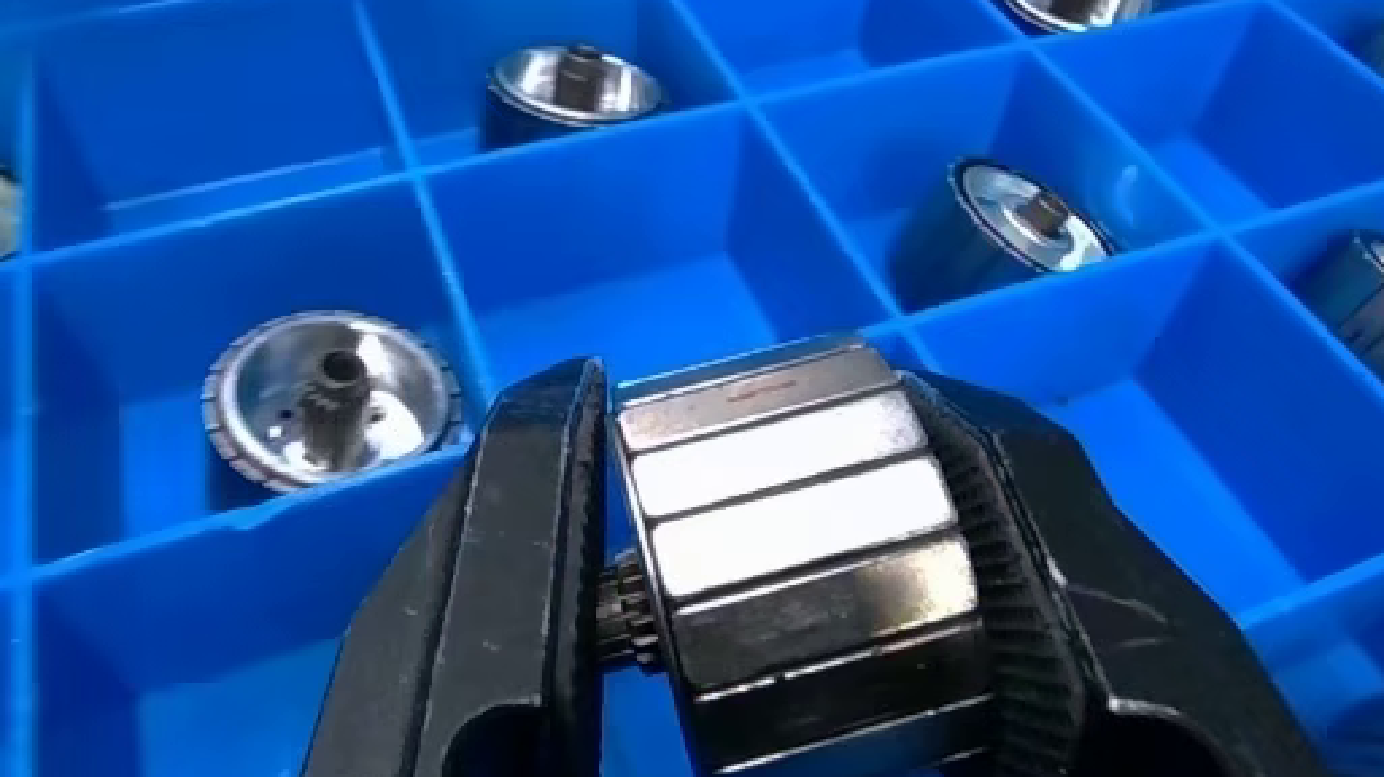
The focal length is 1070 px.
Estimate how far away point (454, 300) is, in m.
0.14
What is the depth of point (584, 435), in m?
0.09
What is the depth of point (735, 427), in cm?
8.5
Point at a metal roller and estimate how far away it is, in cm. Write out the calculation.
Position in the image: (994, 227)
Endpoints: (895, 246), (1067, 203)
Span in the image = √((1067 - 895)² + (246 - 203)²) = 177 px
Actual span ≈ 2.8 cm
Depth = focal length · actual span / span in the image = 1070 · 2.8 / 177 = 16.9 cm
